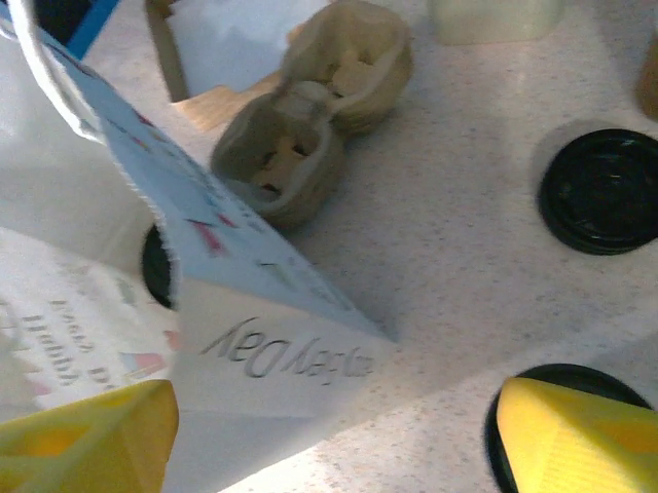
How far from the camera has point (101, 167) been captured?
0.266 metres

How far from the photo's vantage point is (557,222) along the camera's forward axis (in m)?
0.299

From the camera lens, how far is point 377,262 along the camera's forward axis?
36.8cm

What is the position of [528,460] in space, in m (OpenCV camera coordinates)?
(0.040, 0.042, 0.080)

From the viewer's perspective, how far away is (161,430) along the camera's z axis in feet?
0.285

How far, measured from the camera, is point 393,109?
0.410m

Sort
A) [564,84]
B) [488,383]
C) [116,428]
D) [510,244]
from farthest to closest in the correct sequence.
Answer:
[564,84] > [510,244] > [488,383] > [116,428]

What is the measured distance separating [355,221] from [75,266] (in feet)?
0.765

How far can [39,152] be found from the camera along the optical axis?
24.0 centimetres

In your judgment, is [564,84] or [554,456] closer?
[554,456]

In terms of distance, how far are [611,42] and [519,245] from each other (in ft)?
0.684

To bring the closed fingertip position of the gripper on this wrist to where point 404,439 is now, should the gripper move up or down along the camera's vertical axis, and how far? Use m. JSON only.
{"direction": "down", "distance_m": 0.114}

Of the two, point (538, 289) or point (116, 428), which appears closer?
point (116, 428)

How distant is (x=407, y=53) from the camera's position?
1.126 feet

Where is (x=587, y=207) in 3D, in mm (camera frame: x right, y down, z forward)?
(193, -32, 300)

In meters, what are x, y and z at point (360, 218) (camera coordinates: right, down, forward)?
(0.029, -0.031, 0.387)

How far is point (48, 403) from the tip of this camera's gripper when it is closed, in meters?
0.203

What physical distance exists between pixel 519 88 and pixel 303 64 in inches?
8.00

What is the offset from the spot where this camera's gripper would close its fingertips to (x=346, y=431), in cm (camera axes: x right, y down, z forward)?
(1.2, 11.5, 23.8)

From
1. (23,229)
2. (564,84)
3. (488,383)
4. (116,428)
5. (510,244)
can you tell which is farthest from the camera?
(564,84)

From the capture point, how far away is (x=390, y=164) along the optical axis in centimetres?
39.3

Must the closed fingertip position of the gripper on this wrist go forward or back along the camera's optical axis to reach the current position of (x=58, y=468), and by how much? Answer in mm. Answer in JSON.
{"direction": "back", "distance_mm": 36}

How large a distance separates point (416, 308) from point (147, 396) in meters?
0.287

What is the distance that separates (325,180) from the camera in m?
0.344

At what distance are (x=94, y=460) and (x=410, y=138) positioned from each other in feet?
1.244

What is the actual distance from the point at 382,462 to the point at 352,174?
0.854 ft

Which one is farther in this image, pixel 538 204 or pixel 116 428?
pixel 538 204
